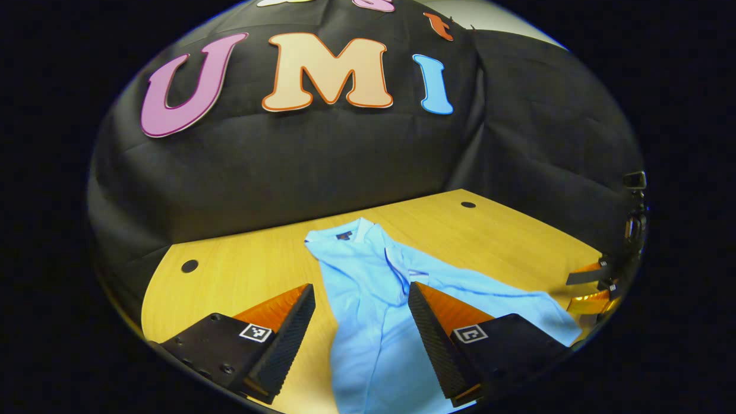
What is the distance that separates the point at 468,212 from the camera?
0.527 metres

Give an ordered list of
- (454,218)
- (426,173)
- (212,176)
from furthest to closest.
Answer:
(426,173) > (454,218) > (212,176)

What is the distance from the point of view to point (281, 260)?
0.335 meters

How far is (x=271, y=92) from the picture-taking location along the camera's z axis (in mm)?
318

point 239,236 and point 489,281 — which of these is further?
point 239,236

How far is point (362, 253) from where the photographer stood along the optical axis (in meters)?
0.358

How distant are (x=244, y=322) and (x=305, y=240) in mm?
344

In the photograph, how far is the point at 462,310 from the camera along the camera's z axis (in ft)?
0.290

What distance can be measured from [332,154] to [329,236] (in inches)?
8.91

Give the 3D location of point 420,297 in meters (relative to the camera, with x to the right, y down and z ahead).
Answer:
(0.037, 0.073, 0.118)

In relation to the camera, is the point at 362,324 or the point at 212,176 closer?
the point at 362,324

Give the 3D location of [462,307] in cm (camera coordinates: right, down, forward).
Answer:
(5.9, 7.1, 9.2)

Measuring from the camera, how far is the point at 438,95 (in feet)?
1.652

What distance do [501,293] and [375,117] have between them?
53.5cm

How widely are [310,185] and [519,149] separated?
0.760 meters

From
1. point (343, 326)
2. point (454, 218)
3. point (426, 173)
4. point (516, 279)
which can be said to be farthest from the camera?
point (426, 173)

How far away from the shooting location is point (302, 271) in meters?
0.308

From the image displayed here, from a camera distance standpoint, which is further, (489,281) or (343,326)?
(489,281)

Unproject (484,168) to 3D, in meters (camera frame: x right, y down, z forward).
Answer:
(0.508, -0.190, 0.705)

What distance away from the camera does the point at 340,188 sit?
1.641 feet

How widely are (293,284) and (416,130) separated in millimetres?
552

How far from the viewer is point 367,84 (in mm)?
407

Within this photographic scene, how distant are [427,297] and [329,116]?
1.506 feet
